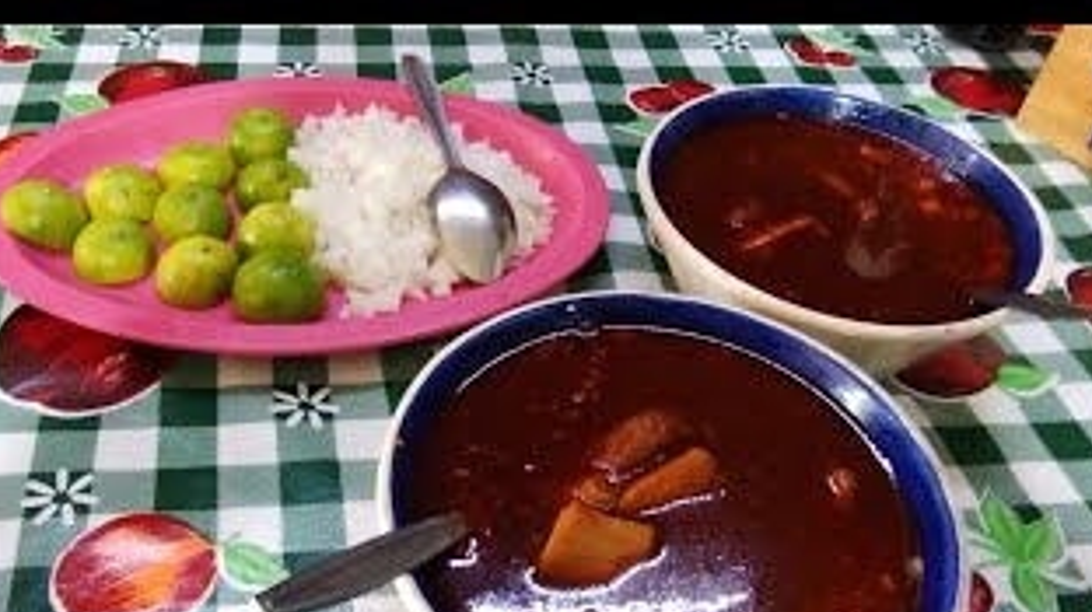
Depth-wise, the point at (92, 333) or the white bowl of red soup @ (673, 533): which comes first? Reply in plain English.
Comparing how far the point at (92, 333) and the white bowl of red soup @ (673, 533) are from the camera, the nearer is the white bowl of red soup @ (673, 533).
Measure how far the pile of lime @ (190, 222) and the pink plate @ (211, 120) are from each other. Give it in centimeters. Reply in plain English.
A straight line from the pile of lime @ (190, 222) to the pink plate @ (211, 120) would be 9.4cm long.
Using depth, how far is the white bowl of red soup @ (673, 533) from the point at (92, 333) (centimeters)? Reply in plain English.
The white bowl of red soup @ (673, 533) and the point at (92, 333) sit about 24.9cm from each other.
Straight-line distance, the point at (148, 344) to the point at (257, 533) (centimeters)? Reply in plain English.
The straight-line distance between the point at (148, 344) and the point at (257, 533) is 9.7cm.
